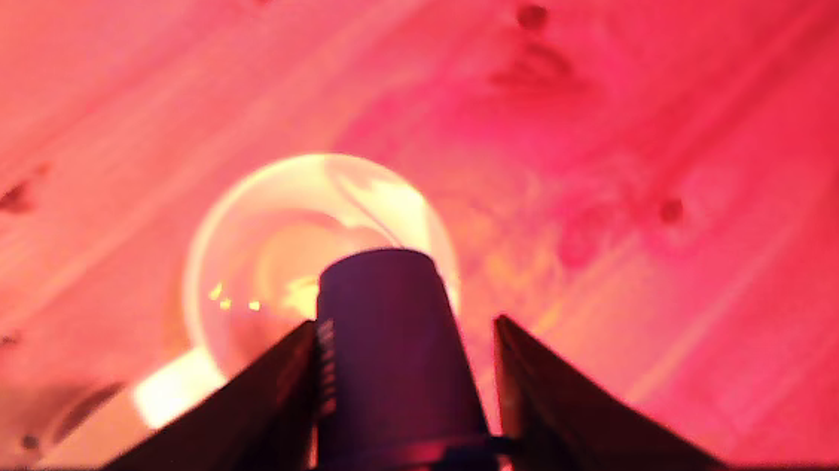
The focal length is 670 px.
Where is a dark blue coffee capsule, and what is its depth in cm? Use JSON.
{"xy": [399, 400], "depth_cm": 10.2}
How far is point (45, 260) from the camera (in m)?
0.28
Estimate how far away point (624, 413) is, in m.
0.09
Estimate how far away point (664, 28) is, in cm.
32.2
